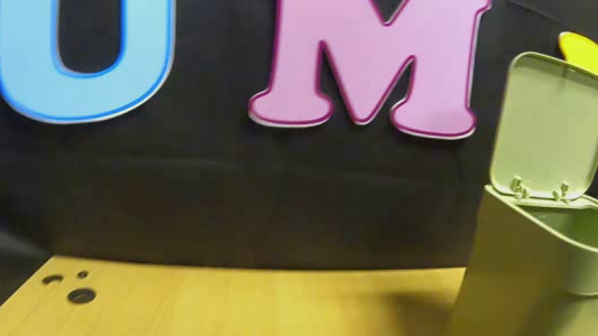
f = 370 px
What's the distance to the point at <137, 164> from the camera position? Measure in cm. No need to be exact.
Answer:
53 cm
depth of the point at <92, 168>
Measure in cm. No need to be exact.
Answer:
52 cm
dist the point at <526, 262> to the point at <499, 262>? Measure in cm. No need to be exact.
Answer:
6 cm
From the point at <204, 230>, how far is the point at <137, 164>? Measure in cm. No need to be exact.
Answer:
17 cm
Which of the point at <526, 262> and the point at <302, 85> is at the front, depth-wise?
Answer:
The point at <526, 262>
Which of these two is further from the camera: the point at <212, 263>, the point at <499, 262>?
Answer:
The point at <212, 263>
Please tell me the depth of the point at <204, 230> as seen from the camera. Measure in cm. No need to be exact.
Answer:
60 cm
